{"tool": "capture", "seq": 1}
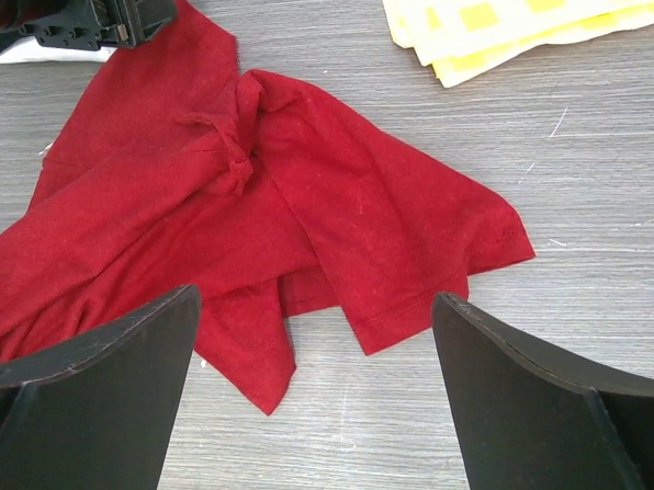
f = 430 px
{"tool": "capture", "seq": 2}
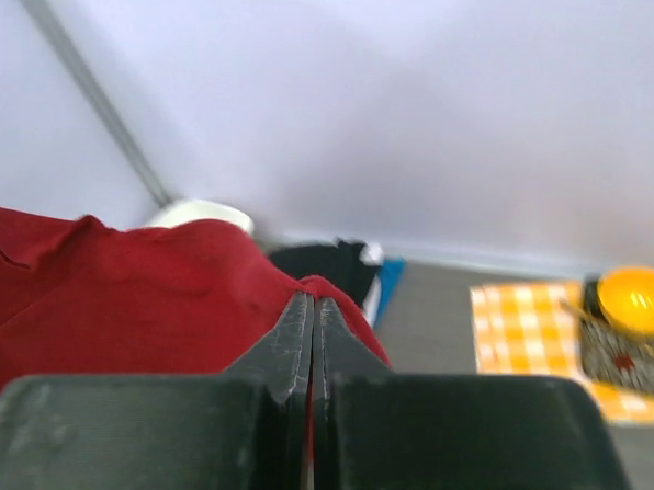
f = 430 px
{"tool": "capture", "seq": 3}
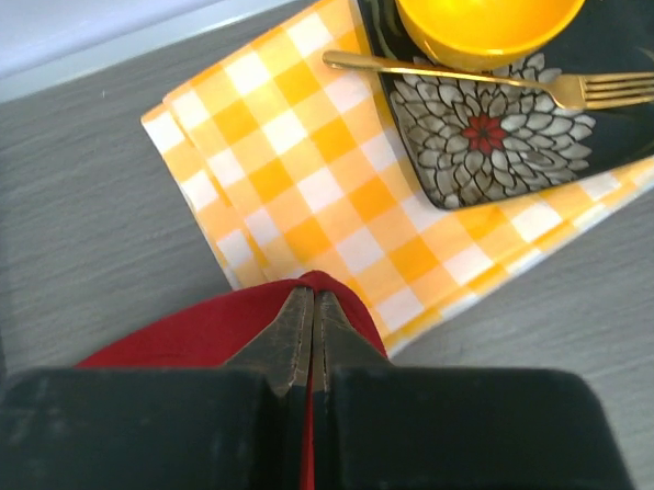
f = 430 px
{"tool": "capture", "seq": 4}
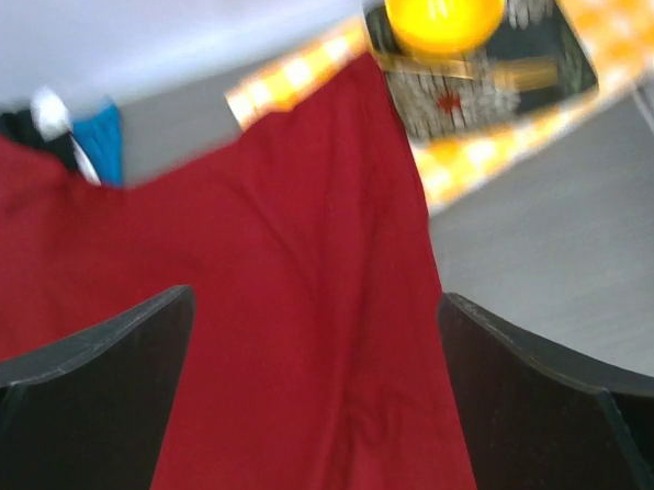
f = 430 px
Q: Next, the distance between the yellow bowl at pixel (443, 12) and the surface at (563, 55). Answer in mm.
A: 127 mm
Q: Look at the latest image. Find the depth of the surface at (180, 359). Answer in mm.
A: 137 mm
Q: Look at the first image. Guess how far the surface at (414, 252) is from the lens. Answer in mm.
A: 315 mm
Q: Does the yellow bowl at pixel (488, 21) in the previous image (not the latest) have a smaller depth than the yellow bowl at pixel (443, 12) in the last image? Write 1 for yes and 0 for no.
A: 1
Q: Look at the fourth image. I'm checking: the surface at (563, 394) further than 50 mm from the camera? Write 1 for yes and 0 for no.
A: 1
